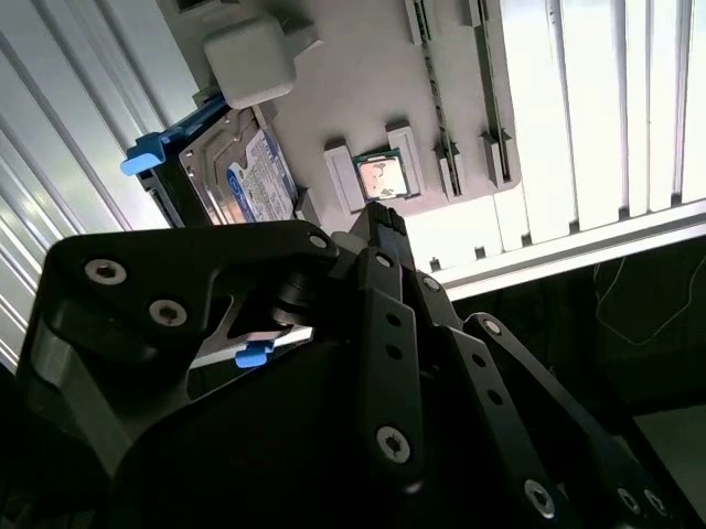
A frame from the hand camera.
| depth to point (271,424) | 70mm |
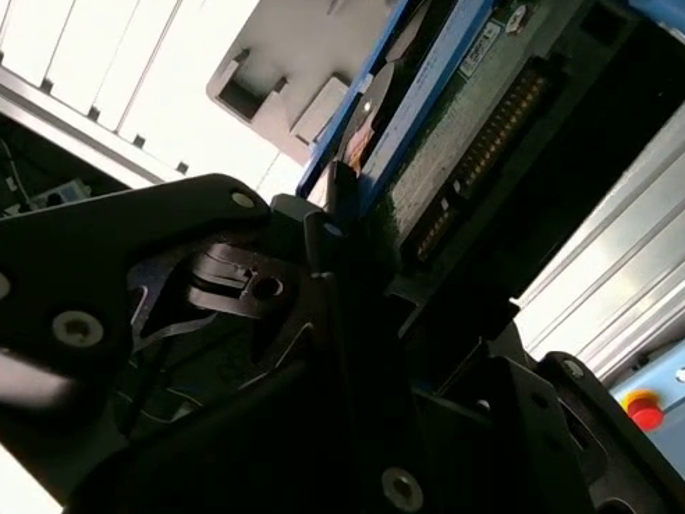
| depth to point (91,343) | 68mm |
